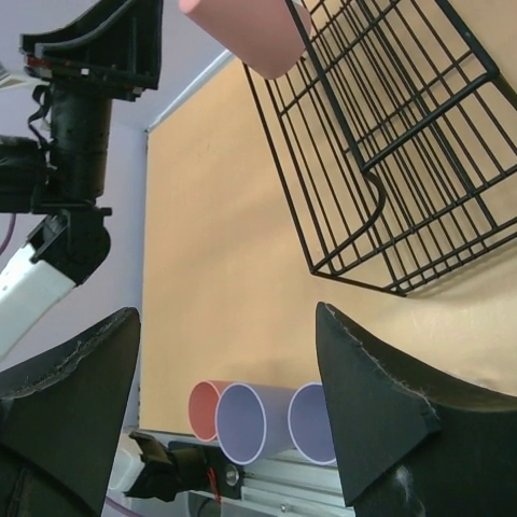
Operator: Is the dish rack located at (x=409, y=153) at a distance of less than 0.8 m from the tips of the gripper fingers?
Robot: Yes.
